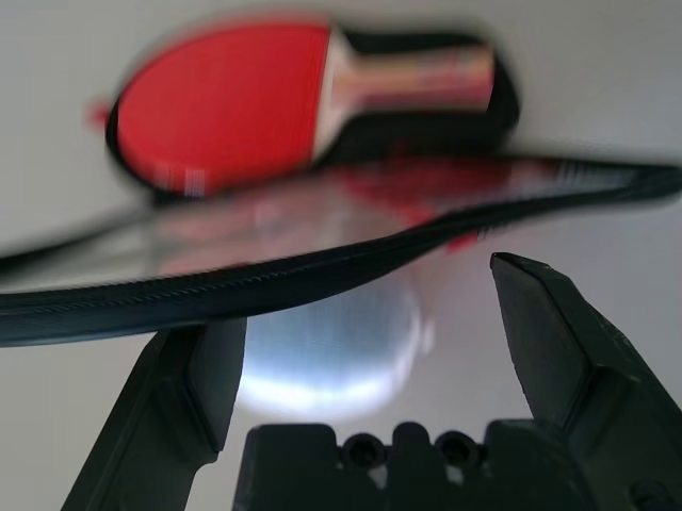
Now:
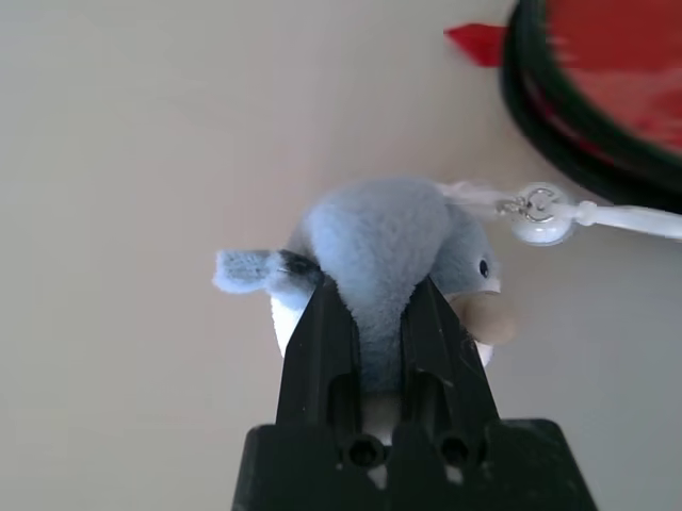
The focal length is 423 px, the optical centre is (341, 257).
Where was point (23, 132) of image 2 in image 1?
out of view
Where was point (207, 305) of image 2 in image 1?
[101, 374]
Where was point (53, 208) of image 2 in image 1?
out of view
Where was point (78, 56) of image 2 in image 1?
out of view
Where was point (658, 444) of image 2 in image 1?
[429, 375]
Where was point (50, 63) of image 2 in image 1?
out of view
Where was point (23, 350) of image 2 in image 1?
out of view
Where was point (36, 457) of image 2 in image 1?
out of view
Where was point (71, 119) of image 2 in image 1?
out of view
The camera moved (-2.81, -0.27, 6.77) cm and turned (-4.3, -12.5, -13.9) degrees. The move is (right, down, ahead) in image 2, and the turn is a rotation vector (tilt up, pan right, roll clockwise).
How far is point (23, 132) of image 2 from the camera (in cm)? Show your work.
Same point in image 1: out of view, so can't triangulate
Depth ≈ 25.9 cm
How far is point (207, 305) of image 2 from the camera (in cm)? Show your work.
Same point in image 1: (101, 374)
Lens distortion: small
Corrected for the turn = (101, 374) rotated by (4.3, 12.5, 13.9) degrees = (198, 288)
Disparity in y = 288 - 305 = -17 px
Pixels from centre = 288 - 257 = 31 px
Depth = (focal length × move down - pixels from centre × move ahead) / disparity = (423 × (-0.27) - 31 × 6.77) / (-17) = (-114.21 - 209.87) / (-17) = -324.08 / (-17) = 19.1 cm
